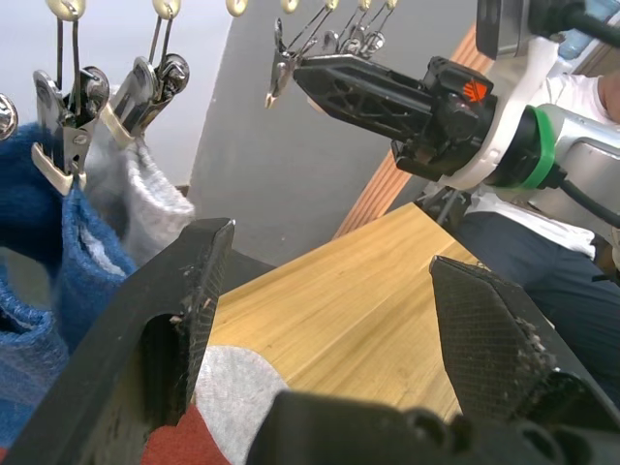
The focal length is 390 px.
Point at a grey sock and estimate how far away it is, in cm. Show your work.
Position in the image: (237, 385)
Endpoints: (210, 432), (255, 353)
Apparent size = sqrt((255 - 210)**2 + (432 - 353)**2) = 91 px
Real size ~ 8.3 cm
Distance = focal length * real size / apparent size = 390 * 8.3 / 91 = 35.6 cm
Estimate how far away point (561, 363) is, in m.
0.06
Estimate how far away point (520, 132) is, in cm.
19.0
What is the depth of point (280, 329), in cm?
41.1
